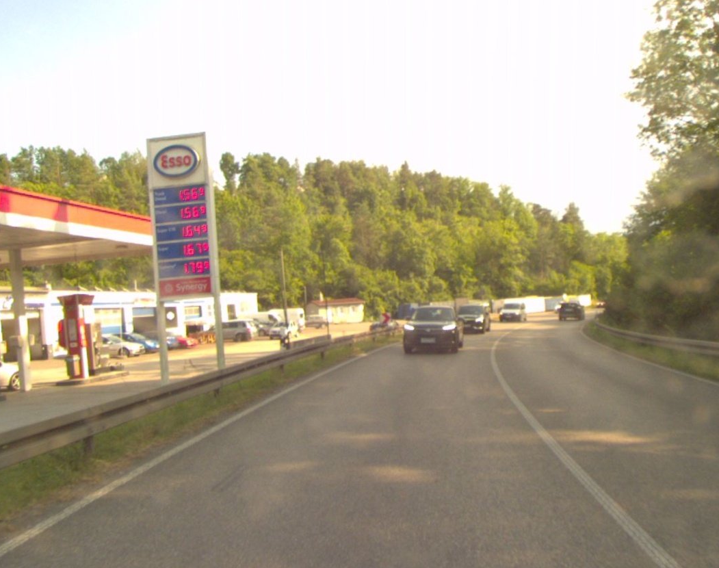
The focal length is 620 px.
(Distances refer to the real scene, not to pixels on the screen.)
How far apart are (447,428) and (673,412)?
3.75 meters

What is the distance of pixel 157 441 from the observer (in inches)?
311

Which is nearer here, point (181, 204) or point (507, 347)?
point (181, 204)

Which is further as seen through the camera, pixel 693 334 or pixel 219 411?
pixel 693 334

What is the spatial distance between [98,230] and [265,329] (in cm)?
4022

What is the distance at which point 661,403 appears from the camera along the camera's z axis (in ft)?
33.5

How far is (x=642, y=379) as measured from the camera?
1347 centimetres

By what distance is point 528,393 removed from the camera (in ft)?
38.7

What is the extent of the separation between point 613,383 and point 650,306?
35.9 feet

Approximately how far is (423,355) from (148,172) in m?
10.0

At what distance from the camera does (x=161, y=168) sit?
1740cm

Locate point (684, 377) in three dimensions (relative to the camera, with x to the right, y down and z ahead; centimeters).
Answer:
(746, 215, 1368)

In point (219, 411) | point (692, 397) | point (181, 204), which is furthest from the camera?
point (181, 204)

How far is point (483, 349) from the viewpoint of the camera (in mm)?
23071

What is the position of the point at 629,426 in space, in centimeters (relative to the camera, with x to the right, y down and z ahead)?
(382, 200, 843)

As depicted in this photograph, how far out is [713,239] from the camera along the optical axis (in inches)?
692

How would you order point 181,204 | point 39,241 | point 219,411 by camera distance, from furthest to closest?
point 39,241 > point 181,204 > point 219,411

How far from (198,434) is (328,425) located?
71.7 inches

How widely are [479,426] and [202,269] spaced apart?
10.8 metres

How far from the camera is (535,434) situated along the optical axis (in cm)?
792

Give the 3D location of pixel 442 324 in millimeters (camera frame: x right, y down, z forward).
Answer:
(2954, 1422, 21099)

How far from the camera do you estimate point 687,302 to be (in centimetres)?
2082

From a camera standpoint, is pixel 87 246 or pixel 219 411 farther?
pixel 87 246
